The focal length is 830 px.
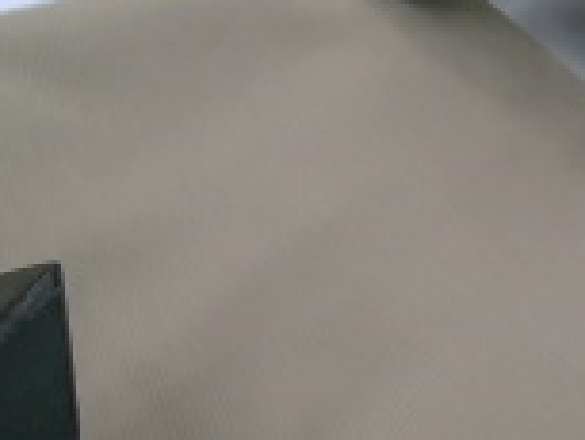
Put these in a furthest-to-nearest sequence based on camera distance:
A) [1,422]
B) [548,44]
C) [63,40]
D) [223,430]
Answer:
[548,44] > [63,40] > [223,430] > [1,422]

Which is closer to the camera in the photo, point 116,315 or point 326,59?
point 116,315

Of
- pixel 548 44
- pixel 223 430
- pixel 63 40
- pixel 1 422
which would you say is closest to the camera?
pixel 1 422

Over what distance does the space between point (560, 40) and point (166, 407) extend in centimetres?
16.2

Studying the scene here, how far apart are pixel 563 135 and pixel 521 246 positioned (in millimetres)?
43

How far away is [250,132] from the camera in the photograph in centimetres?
18.8

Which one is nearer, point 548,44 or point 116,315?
point 116,315

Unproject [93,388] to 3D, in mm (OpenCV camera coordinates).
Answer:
(-35, 30, 148)

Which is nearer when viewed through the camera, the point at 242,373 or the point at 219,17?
the point at 242,373

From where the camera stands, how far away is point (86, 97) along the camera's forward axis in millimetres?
180

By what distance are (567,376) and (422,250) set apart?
4.2cm

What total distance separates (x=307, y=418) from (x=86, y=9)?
0.104m

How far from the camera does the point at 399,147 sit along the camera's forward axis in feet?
0.652

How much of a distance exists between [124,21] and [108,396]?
8.9 centimetres

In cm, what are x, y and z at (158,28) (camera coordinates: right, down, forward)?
(-3.0, -4.3, 19.6)

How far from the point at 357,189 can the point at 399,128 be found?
0.078 ft

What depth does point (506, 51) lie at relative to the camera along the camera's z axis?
0.758 ft

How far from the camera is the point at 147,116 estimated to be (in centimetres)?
18.3

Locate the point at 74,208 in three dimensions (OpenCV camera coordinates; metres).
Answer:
(-0.042, -0.002, 0.167)

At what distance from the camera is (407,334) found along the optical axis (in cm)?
17.2

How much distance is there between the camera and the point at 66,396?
98mm

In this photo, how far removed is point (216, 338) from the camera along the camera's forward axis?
16.0 centimetres

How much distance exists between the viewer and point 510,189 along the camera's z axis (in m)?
0.203
